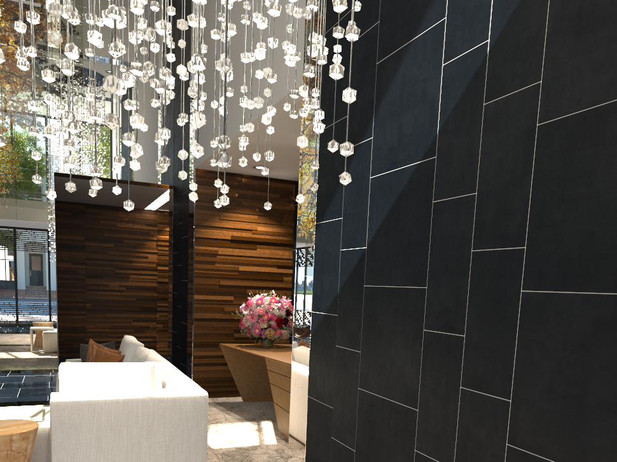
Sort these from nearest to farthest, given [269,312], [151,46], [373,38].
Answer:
1. [151,46]
2. [373,38]
3. [269,312]

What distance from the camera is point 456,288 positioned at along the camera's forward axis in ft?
7.42

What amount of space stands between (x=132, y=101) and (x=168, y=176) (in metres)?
5.95

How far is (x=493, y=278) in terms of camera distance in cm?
208

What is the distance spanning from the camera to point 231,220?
699 cm

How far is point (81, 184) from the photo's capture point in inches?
329

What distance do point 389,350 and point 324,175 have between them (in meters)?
1.29

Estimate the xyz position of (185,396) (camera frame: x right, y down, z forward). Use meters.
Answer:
(-0.87, 1.14, 3.69)

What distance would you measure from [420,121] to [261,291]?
4.72 metres

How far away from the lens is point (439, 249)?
2399 mm

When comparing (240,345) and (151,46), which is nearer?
(151,46)

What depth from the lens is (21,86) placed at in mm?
6603

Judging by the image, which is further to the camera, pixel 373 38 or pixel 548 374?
pixel 373 38

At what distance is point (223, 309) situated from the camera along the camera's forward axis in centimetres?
684

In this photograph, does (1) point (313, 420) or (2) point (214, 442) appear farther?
(2) point (214, 442)

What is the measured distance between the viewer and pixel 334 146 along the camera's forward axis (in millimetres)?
1795

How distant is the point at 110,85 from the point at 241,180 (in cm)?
549

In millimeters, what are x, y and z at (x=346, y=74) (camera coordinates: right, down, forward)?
(212, -847, 3369)

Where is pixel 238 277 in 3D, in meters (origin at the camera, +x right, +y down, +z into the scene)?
(-0.88, 0.58, 6.96)

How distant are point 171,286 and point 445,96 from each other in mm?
6266

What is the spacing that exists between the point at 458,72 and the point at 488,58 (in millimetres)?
175

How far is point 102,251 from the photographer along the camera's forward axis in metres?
10.4

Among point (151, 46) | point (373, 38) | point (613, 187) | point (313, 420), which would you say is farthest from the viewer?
point (313, 420)
